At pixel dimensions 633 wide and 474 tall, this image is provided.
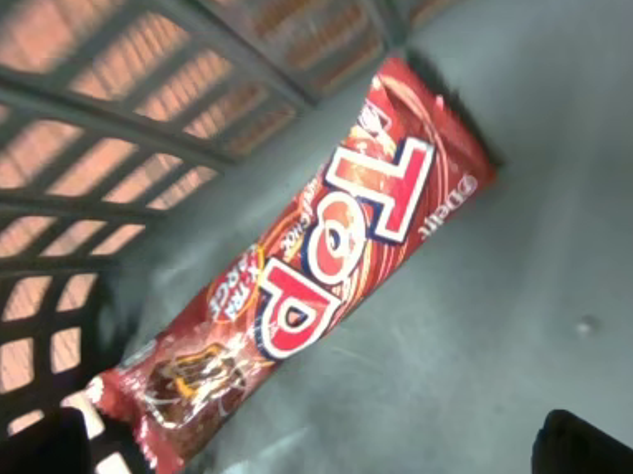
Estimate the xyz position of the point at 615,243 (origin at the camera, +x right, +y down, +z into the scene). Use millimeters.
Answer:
(99, 2, 178)

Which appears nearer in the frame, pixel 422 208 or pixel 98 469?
pixel 422 208

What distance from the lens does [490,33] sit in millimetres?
184

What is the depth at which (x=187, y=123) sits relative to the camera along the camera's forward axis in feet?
0.515

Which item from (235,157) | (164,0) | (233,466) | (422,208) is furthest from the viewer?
(233,466)

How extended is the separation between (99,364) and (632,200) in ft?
0.696

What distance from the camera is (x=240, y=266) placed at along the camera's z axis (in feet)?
0.628

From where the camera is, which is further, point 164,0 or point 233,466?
point 233,466

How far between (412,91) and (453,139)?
21 millimetres

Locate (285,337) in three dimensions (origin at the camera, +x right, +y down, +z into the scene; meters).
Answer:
(-0.011, 0.036, 0.189)

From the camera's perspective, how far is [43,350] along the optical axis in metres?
0.203

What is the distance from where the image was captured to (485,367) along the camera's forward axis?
192 millimetres

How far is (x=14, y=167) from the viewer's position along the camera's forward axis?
131 millimetres

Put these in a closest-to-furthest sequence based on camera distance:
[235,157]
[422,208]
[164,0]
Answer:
[164,0] < [422,208] < [235,157]

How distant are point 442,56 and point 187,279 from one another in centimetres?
13.1

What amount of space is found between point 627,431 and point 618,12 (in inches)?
5.44

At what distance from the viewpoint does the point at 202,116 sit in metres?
0.159

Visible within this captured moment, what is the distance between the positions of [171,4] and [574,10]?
0.134 meters

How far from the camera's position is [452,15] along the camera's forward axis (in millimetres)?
180

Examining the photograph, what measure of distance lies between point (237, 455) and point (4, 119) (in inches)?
6.40

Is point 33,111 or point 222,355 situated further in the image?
point 222,355

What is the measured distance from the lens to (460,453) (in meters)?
0.196

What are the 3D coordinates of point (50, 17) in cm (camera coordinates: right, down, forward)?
(-4.9, -4.0, 9.8)
